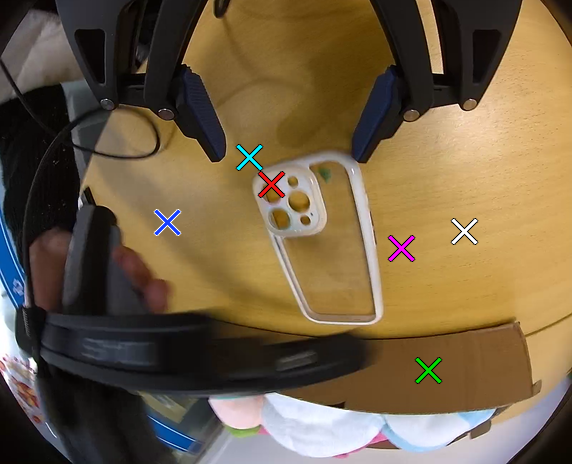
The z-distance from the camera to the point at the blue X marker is 23.0cm.
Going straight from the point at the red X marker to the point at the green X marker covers 18.5cm.
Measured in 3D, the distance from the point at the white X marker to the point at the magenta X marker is 4.6cm.
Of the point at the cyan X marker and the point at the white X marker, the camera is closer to the point at the white X marker.
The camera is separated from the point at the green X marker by 11.1cm.
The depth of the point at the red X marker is 14.6cm.
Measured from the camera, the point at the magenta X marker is 13.2cm away.
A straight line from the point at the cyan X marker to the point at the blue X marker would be 15.0cm long.
